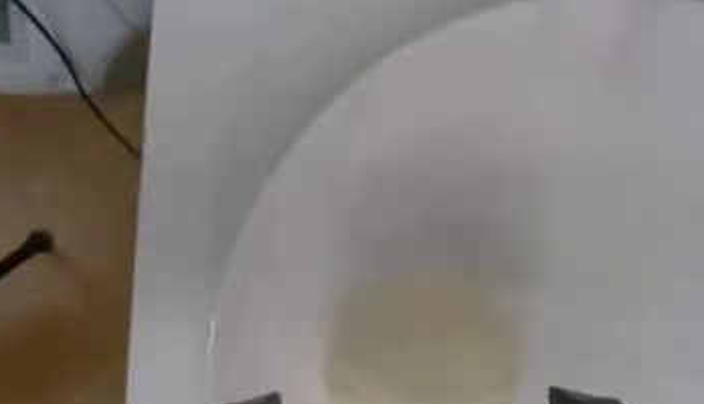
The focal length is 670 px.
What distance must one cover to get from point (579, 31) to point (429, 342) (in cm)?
13.7

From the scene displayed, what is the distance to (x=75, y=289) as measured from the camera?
1.032 meters

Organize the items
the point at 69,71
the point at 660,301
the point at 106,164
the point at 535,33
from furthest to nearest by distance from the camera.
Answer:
the point at 106,164
the point at 69,71
the point at 660,301
the point at 535,33

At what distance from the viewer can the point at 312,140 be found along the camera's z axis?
0.256 m

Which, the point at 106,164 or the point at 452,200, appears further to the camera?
the point at 106,164

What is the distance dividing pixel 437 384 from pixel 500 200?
0.082 metres

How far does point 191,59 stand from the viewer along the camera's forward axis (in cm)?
28.1

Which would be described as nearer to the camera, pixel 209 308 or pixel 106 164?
pixel 209 308

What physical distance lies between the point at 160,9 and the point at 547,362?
21.7 cm

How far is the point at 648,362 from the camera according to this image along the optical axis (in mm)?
275

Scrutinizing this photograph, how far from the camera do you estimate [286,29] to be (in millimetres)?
279

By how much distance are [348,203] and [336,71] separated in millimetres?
55

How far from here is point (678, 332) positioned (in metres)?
0.274

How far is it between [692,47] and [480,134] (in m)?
0.086

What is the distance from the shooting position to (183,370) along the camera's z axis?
0.286m

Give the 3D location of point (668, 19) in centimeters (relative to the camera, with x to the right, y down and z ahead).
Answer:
(11.9, -6.8, 24.8)

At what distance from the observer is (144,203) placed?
11.18 inches

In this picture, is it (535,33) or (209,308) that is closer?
(535,33)

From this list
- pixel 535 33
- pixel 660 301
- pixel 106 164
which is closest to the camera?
pixel 535 33

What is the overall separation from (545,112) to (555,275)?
6.8 centimetres

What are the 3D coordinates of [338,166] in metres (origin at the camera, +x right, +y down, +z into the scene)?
(-0.005, -0.013, 0.261)

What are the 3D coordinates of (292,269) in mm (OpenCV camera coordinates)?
(-23, 27, 265)

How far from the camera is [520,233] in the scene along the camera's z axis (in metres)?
0.273
